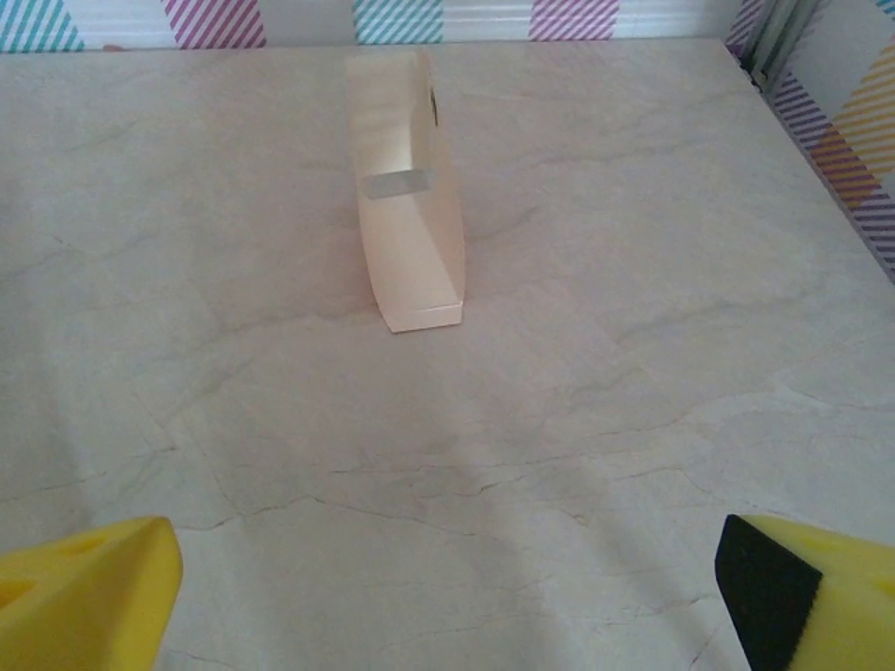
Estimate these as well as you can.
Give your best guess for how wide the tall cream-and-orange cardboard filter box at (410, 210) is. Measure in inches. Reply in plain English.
The tall cream-and-orange cardboard filter box at (410, 210) is roughly 2.3 in across.
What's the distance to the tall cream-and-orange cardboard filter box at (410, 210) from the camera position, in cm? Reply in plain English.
The z-distance from the camera to the tall cream-and-orange cardboard filter box at (410, 210) is 31.4 cm.
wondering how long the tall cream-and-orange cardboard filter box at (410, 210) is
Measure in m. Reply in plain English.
The longest side of the tall cream-and-orange cardboard filter box at (410, 210) is approximately 0.167 m.
